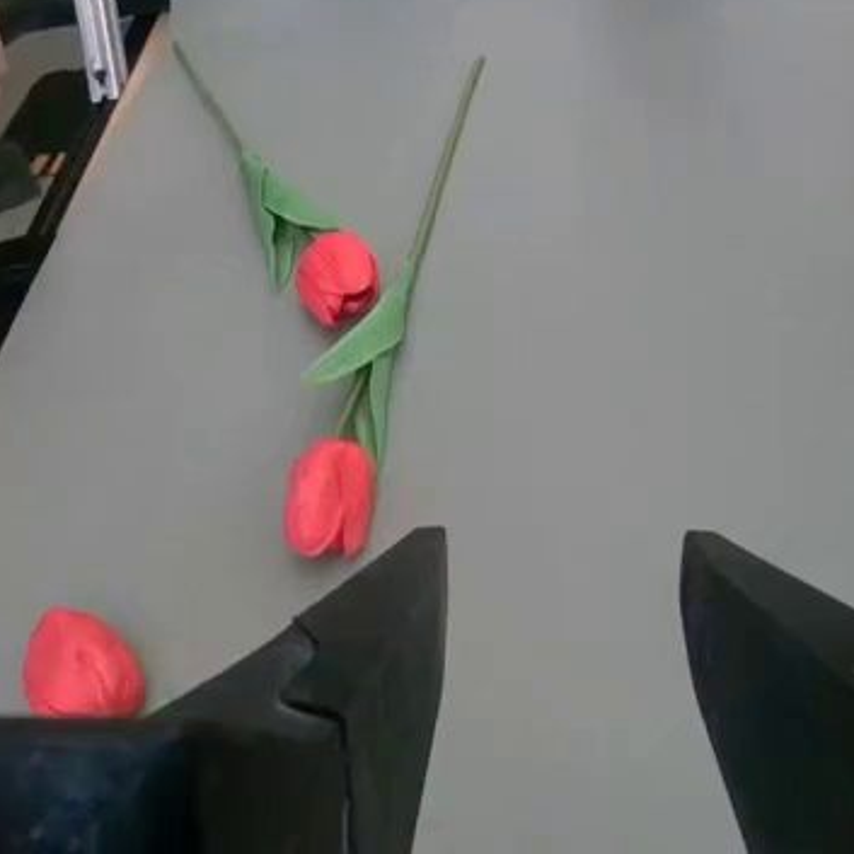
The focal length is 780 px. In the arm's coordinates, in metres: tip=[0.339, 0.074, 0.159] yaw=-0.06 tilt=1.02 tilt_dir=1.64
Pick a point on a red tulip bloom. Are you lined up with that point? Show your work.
Red tulip bloom: pixel (83, 673)
Where the gripper would land if lowered straight down: (636, 798)
Offset right in the image ≈ -0.174 m
Offset up in the image ≈ 0.036 m
Image right, in the arm's axes = (cos(yaw), sin(yaw)) = (cos(-0.06), sin(-0.06)) = (0.998, -0.060)
Image up, in the arm's axes = (-sin(yaw), cos(yaw)) = (0.060, 0.998)
Move = offset right * image right + offset up * image up = -0.174 * (0.998, -0.060) + 0.036 * (0.060, 0.998) = (-0.171, 0.046) m
Goal = tip + move = (0.339, 0.074) + (-0.171, 0.046) = (0.168, 0.120) m
Length of the move = sqrt((-0.171)^2 + 0.046^2) = 0.177 m
Lined up (within 0.02 m)? 0.177 >= 0.02, so no
